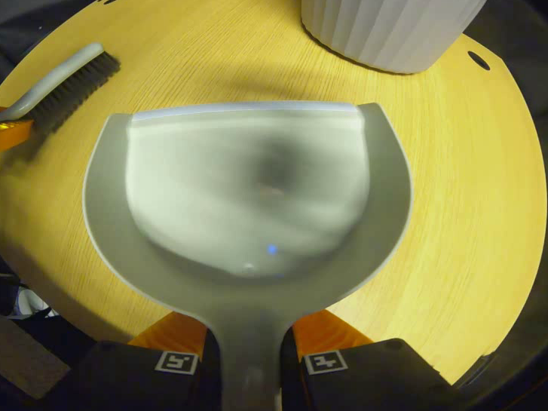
foreground pick, point column 123, row 230 vs point column 422, row 63: point column 123, row 230
point column 287, row 236 range from camera: 6.1 in
point column 230, row 180 distance from lens: 6.3 in
point column 108, row 36 depth estimate: 8.0 in
point column 427, row 259 behind point column 104, row 157 (depth): 1.4 in
distance between point column 230, row 180 and point column 427, row 259: 6.9 in
